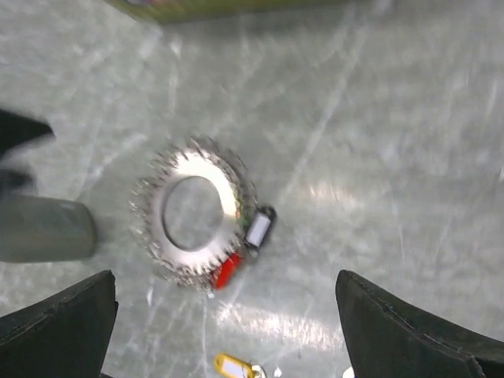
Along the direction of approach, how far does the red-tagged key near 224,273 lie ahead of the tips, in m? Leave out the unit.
0.147
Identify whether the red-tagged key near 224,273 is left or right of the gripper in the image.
left
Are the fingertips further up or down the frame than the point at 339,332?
Up.
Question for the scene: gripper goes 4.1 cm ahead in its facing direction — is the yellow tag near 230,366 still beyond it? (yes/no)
Yes.
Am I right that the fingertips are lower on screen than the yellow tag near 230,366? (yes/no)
No.
